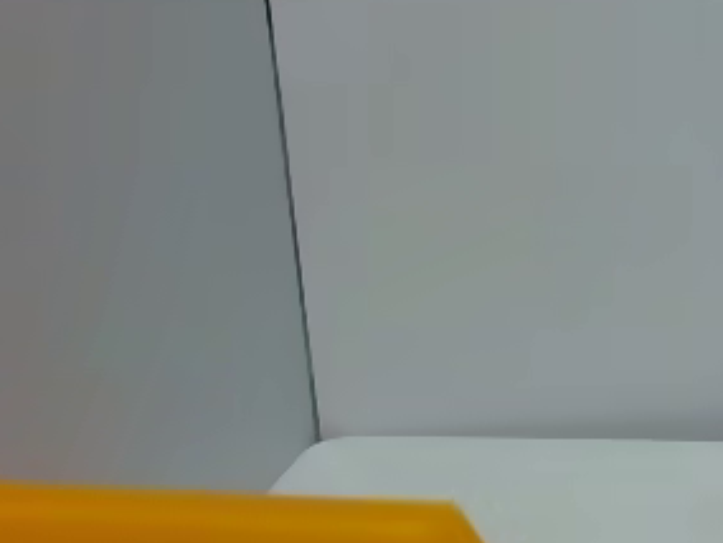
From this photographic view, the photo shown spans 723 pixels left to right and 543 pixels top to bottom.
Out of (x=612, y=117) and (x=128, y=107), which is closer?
(x=128, y=107)

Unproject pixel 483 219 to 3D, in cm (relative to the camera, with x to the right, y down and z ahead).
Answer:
(6.7, -2.8, 84.4)

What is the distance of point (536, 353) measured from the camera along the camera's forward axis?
0.857m

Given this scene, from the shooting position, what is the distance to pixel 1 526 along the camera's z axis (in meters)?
0.529

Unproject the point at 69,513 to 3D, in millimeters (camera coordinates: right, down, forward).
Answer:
(-99, 82, 522)

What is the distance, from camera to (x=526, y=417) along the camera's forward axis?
0.869 meters

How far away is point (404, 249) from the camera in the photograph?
859 millimetres

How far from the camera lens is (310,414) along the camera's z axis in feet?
2.924

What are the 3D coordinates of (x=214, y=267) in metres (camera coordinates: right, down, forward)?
(-0.073, -0.002, 0.763)

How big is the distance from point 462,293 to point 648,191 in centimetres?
11.6

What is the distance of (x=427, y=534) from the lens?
0.479 metres

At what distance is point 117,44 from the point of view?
0.668 m

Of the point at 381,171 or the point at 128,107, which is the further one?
the point at 381,171

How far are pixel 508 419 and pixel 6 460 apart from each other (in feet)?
1.198

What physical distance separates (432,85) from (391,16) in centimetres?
4.2

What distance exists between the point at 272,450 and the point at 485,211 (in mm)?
174

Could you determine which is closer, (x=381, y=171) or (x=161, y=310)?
(x=161, y=310)

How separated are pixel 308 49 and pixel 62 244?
0.261 metres

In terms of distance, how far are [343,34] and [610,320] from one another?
0.697ft

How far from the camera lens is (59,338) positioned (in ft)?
2.022

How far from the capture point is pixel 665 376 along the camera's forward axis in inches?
33.21
